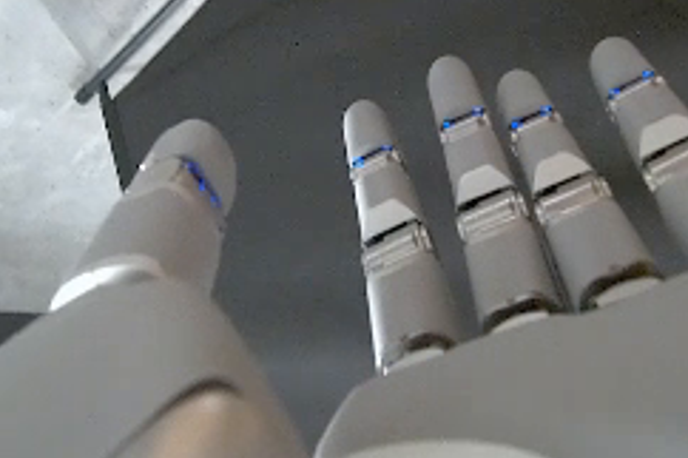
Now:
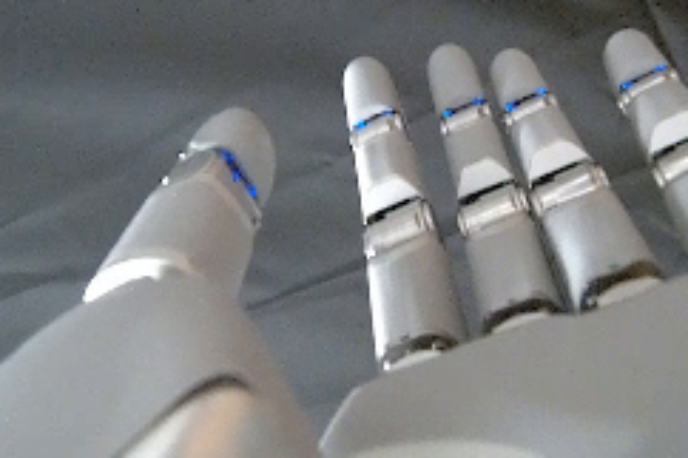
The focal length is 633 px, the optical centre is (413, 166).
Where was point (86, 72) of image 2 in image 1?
[341, 333]
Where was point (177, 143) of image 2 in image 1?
hidden
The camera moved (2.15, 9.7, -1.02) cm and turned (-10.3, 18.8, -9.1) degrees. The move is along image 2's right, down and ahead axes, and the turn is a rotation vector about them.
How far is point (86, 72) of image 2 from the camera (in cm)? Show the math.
Same point in image 1: (341, 333)
Lens distortion: small, but non-square pixels can throw off triangulation
Depth ≈ 61.2 cm
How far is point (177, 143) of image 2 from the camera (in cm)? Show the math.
Same point in image 1: hidden, so can't triangulate
Depth ≈ 58.3 cm
